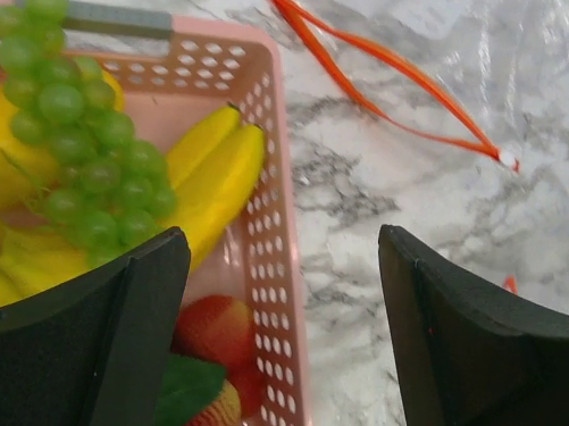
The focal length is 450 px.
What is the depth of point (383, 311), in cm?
35.7
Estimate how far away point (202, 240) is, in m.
0.256
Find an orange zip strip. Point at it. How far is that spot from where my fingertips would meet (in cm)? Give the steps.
Where the fingertips would meet: pixel (282, 235), depth ≈ 14.9 cm
Orange zip strip: pixel (295, 15), depth ≈ 38.4 cm
Ahead = object depth - fingertip depth = 38.4 - 14.9 = 23.5 cm
Right of the fingertips ≈ 0.0 cm
Down from the fingertips ≈ -16.1 cm
Total distance = √(ahead² + right² + down²) = √(23.5² + 0.0² + (-16.1)²) = 28.5 cm
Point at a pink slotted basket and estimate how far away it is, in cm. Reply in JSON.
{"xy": [217, 63], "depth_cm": 29.0}
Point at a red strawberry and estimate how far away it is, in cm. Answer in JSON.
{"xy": [215, 327], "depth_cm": 23.1}
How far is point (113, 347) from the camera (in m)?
0.088
